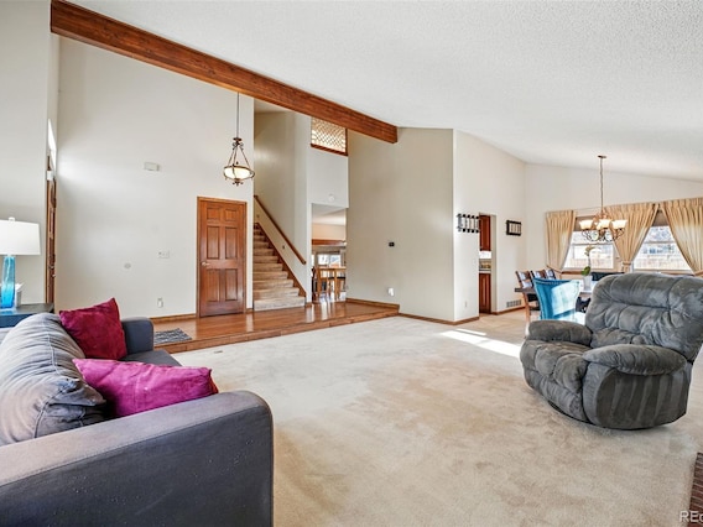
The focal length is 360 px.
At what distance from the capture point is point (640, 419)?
7.42ft

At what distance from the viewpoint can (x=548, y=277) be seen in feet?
20.0

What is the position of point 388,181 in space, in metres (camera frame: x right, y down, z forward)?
(0.76, -1.69, 7.27)

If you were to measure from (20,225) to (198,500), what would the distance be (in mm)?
2990

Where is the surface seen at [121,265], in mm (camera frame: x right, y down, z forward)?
(-3480, 29, 5541)

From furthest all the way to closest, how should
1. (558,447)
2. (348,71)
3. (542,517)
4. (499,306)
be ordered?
(499,306)
(348,71)
(558,447)
(542,517)

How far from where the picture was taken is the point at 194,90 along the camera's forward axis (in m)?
6.17

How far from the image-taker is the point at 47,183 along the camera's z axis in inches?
152

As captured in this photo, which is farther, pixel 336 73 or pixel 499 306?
pixel 499 306

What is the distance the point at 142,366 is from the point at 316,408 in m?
1.69

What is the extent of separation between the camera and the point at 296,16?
3.07 m

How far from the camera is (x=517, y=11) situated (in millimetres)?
2361

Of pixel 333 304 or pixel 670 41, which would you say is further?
pixel 333 304

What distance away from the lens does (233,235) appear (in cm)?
661

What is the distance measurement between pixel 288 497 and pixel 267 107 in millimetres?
8145

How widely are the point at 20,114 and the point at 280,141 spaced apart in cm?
537

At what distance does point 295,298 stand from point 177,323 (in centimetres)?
233

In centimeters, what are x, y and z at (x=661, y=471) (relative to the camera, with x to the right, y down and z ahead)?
(167, 112, 186)

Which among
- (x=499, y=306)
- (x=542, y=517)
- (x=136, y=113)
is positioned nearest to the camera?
(x=542, y=517)

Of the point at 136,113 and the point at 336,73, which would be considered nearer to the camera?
the point at 336,73

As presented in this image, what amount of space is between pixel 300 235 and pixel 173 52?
426 centimetres

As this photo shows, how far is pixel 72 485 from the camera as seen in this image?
883 mm

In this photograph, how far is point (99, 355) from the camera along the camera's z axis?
227 cm
